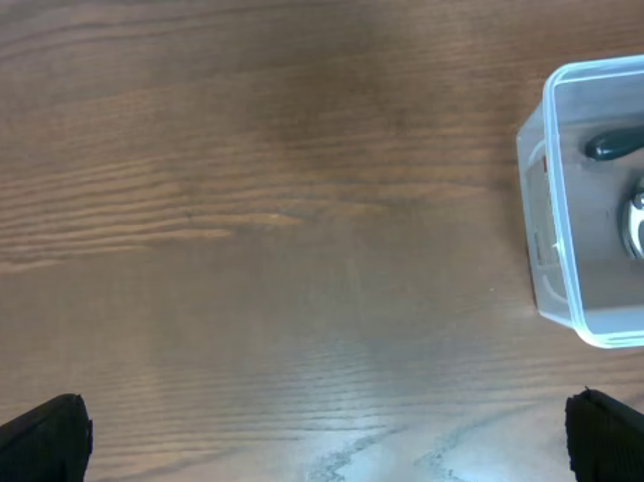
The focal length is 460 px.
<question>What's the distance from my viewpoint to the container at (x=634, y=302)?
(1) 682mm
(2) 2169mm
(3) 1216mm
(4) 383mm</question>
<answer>(4)</answer>
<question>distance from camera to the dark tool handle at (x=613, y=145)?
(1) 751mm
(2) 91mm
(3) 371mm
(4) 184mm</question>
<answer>(3)</answer>
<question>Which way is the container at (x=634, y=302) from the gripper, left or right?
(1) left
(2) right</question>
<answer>(2)</answer>
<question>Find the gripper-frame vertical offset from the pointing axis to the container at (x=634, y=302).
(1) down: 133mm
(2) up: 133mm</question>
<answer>(1)</answer>
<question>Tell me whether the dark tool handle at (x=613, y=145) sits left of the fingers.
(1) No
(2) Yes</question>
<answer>(1)</answer>
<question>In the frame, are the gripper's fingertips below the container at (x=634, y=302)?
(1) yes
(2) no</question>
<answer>(1)</answer>
